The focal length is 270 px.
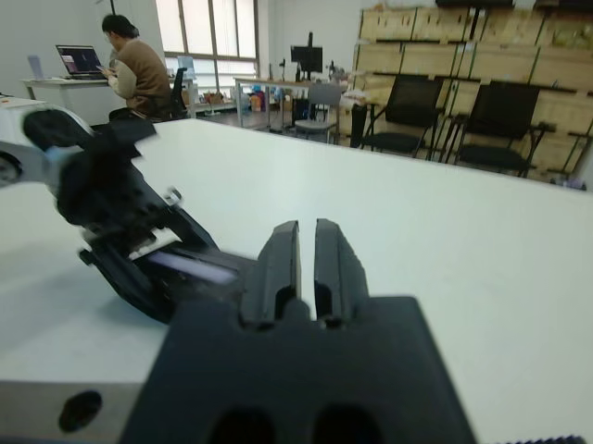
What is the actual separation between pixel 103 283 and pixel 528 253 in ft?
1.25

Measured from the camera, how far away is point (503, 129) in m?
2.20

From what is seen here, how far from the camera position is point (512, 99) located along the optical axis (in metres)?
2.15

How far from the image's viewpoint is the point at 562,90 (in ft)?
6.74

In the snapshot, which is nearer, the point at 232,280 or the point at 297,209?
the point at 232,280

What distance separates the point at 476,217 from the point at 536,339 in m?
0.18

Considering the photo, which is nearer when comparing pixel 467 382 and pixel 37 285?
pixel 467 382

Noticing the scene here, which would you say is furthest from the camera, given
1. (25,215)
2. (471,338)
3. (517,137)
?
(517,137)

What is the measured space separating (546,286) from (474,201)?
6.67 inches

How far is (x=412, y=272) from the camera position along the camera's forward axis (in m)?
0.24

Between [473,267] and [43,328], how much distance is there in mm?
332

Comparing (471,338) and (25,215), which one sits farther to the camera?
(25,215)

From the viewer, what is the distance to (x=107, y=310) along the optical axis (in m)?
0.19

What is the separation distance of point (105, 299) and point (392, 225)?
0.27 meters

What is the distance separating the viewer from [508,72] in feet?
7.31

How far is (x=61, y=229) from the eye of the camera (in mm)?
273

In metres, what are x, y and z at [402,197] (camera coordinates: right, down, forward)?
(0.131, -0.054, 0.373)

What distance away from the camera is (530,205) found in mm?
367

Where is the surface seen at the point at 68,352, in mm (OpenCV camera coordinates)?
(-144, 70, 164)

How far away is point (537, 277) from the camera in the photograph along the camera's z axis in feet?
0.78

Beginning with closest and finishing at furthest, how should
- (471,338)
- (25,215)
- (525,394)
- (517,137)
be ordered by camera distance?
(525,394) → (471,338) → (25,215) → (517,137)

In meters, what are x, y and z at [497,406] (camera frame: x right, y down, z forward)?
(0.103, 0.091, 0.145)

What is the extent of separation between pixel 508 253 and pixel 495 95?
2.62 m
